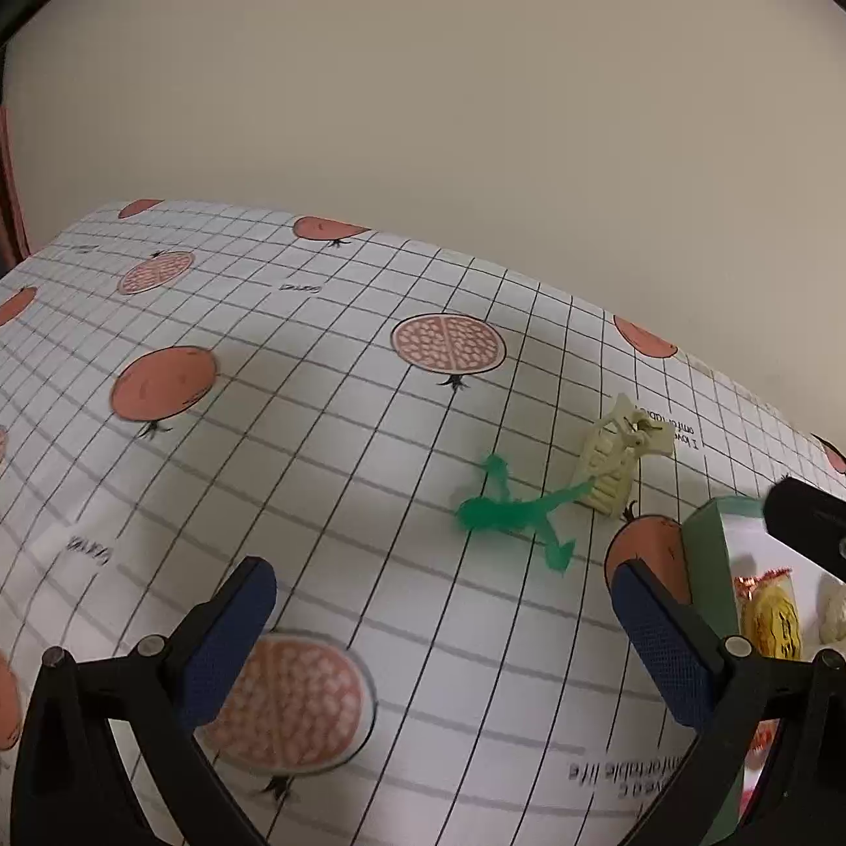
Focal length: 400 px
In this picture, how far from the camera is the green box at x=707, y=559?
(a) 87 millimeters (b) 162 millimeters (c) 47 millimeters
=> b
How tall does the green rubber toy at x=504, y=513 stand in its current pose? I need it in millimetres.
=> 17 millimeters
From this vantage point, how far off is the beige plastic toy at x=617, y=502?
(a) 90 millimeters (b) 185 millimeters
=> b
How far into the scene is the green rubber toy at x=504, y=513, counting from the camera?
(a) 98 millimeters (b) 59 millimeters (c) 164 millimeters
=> c
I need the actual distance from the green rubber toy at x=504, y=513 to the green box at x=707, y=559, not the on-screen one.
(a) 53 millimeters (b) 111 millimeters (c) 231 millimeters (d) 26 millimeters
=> b
